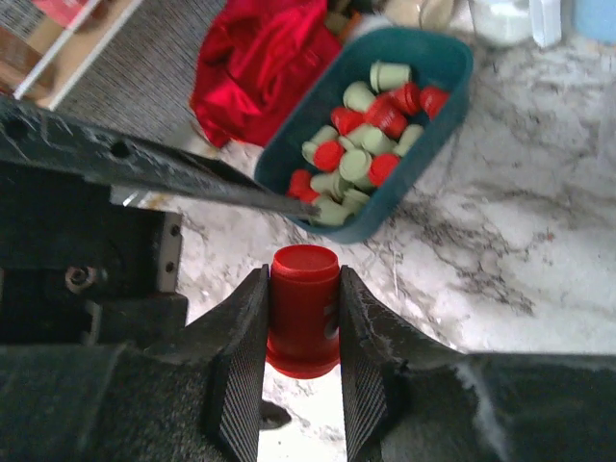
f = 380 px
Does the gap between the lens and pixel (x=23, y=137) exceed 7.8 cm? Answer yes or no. Yes.
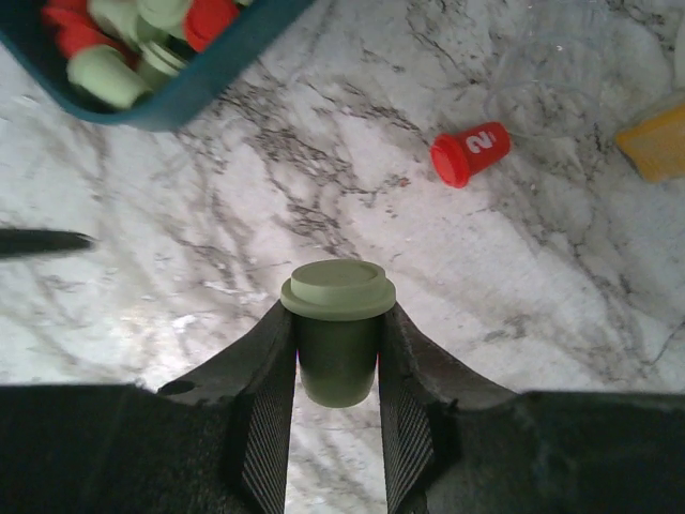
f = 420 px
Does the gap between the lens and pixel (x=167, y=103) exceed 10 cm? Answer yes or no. Yes.
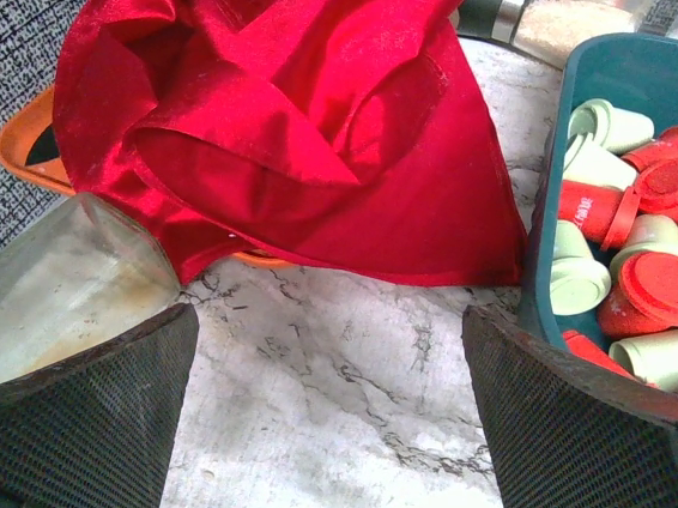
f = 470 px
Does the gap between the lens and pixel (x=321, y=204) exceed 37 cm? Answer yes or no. No.
